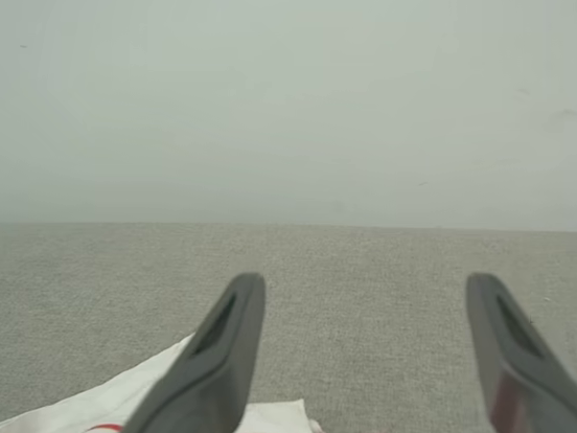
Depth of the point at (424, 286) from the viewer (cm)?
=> 39 centimetres
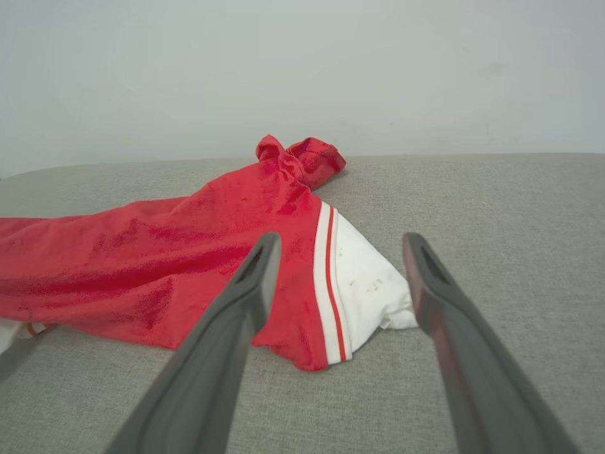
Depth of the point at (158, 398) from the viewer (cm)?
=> 6 centimetres
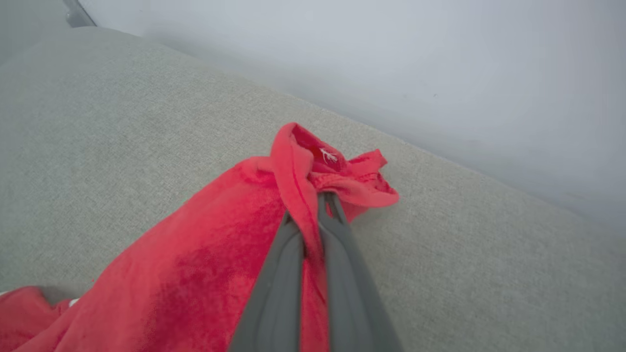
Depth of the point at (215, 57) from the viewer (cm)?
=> 53 centimetres
